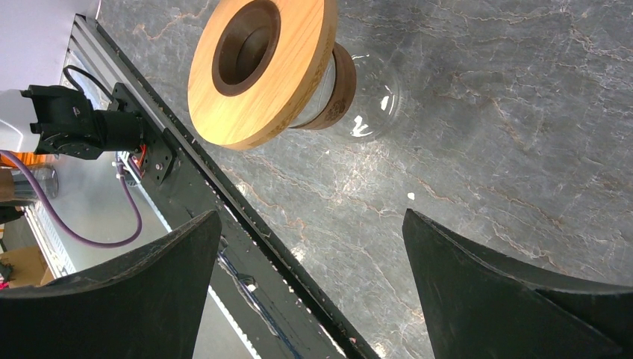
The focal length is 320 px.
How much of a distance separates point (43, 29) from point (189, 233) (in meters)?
0.752

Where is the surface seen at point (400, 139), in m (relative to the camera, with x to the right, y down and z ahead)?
(0.080, -0.038, 0.301)

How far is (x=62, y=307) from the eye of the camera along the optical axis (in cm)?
5.7

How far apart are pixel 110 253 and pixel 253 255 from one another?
38.5 cm

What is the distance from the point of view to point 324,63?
158mm

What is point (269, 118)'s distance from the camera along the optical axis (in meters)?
0.166

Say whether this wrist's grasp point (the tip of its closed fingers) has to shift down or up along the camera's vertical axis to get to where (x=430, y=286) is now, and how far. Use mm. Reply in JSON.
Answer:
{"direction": "down", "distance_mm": 21}

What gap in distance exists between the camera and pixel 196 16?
0.438 metres

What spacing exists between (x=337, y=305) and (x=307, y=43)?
0.285m

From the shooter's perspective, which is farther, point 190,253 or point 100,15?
point 100,15

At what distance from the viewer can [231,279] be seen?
0.439 m

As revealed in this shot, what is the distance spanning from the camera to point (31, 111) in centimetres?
38.4

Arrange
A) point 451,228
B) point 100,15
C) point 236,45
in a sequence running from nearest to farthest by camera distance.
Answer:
point 236,45 < point 451,228 < point 100,15

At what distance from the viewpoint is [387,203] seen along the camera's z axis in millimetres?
313

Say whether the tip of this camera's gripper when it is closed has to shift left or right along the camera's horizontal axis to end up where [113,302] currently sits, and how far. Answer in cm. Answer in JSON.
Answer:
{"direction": "left", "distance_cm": 4.3}

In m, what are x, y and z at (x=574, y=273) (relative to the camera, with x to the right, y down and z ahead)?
(0.193, 0.069, 0.237)

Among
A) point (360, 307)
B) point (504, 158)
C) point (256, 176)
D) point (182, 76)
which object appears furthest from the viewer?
point (182, 76)

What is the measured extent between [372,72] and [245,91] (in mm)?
166

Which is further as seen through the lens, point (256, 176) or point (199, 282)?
point (256, 176)

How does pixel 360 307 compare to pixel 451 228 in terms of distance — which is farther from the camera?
pixel 360 307

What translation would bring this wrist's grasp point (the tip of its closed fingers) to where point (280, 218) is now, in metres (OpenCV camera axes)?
(-0.040, 0.028, 0.239)

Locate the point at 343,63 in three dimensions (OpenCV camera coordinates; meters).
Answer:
(0.020, -0.080, 0.221)

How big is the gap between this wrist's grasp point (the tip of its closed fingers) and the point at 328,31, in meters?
0.092

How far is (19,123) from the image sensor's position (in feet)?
1.222

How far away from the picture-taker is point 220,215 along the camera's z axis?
1.461 feet

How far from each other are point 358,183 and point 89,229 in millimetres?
628

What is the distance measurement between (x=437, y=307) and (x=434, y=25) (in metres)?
0.250
